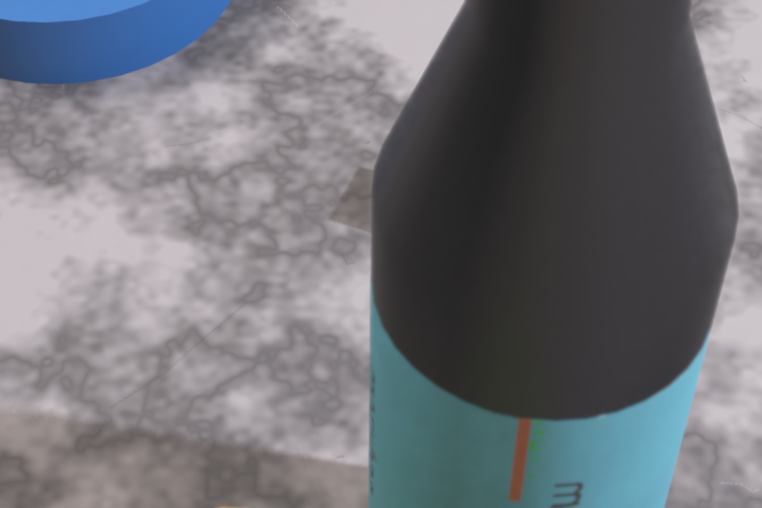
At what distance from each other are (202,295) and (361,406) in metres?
0.055

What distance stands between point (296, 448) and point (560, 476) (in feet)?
0.431

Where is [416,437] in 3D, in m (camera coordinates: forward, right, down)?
(0.289, 0.006, 0.032)

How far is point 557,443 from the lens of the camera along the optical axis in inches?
10.79

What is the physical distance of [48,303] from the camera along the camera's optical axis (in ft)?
1.414

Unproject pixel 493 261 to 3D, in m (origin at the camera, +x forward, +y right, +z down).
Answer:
(0.248, 0.017, 0.001)

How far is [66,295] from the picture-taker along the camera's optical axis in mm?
433

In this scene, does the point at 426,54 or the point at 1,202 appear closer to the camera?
the point at 1,202

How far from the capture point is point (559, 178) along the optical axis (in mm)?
239

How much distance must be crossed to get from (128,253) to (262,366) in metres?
0.053

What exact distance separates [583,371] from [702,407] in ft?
0.529

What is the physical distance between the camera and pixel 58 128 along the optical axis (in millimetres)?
472

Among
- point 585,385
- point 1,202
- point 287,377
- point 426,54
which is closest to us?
point 585,385

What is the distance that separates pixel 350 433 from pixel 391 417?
0.112m

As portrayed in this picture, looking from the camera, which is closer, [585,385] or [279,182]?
[585,385]

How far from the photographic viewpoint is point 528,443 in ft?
0.900

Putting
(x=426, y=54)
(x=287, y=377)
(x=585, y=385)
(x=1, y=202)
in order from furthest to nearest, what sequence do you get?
(x=426, y=54) → (x=1, y=202) → (x=287, y=377) → (x=585, y=385)

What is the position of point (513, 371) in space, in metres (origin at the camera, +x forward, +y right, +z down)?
(0.260, 0.021, 0.018)

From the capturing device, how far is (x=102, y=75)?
0.485m

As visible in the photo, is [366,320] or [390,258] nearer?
[390,258]

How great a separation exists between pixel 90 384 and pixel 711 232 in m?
0.204

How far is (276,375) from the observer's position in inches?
16.40

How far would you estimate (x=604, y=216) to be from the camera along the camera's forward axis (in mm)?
242
